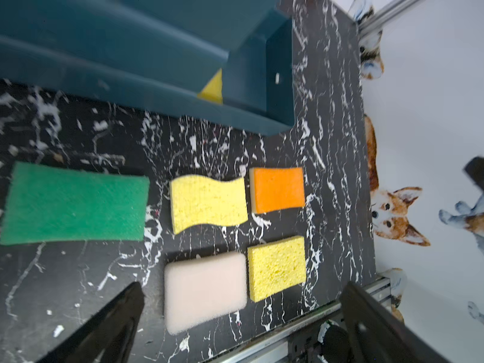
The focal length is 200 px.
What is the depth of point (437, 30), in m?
0.520
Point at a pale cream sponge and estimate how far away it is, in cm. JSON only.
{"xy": [205, 284], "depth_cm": 26.6}
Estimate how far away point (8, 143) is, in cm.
19.5
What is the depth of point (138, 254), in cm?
24.9
